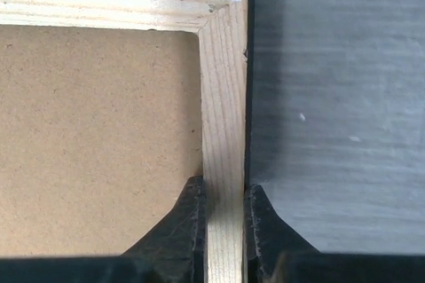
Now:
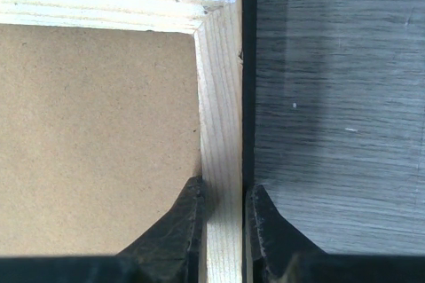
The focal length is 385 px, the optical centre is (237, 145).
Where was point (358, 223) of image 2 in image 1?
[358, 226]
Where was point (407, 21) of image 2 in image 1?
[410, 38]
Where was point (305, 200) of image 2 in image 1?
[309, 207]
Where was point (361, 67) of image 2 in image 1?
[366, 81]
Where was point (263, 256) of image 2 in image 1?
on the gripper
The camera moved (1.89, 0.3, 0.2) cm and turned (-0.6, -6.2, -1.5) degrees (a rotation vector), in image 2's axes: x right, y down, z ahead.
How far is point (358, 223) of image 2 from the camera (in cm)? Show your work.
In image 1: (358, 226)
Lens distortion: small
Corrected for the turn = (358, 226) rotated by (0.6, 6.2, 1.5) degrees = (403, 229)
Shift in x = 403 - 358 = 45 px
Pixels from centre = 403 - 237 = 166 px
Depth = (focal length * move right - pixels from centre * move ahead) / shift = (385 * 1.89 - 166 * 0.2) / 45 = (727.65 - 33.2) / 45 = 694.45 / 45 = 15.4 cm
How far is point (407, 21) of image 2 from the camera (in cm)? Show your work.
In image 1: (410, 38)
Lens distortion: small
Corrected for the turn = (410, 38) rotated by (0.6, 6.2, 1.5) degrees = (467, 33)
Shift in x = 467 - 407 = 60 px
Pixels from centre = 467 - 237 = 230 px
Depth = (focal length * move right - pixels from centre * move ahead) / shift = (385 * 1.89 - 230 * 0.2) / 60 = (727.65 - 46) / 60 = 681.65 / 60 = 11.4 cm
